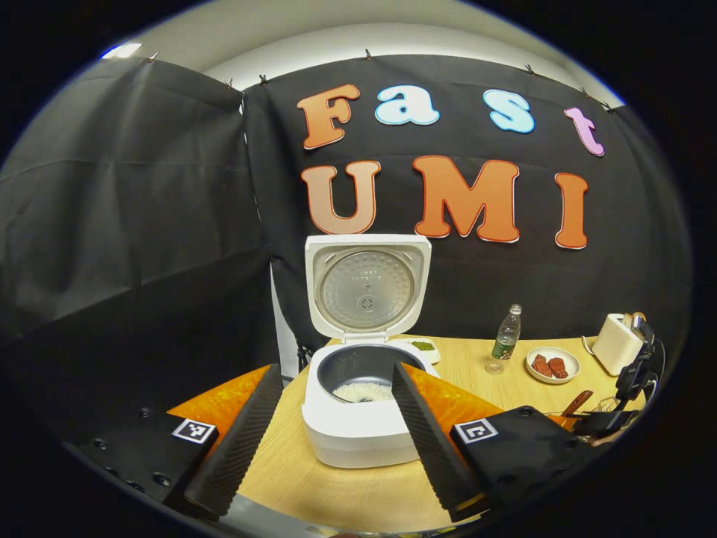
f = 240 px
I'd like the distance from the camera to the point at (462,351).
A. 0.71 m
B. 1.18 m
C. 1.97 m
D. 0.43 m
A
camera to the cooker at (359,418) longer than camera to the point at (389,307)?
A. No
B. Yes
A
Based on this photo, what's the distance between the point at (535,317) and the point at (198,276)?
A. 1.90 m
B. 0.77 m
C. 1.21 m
C
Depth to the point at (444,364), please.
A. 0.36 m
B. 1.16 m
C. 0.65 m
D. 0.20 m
C
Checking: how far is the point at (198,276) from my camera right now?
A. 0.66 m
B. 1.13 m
A
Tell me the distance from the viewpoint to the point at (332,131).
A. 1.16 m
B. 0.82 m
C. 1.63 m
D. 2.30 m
B
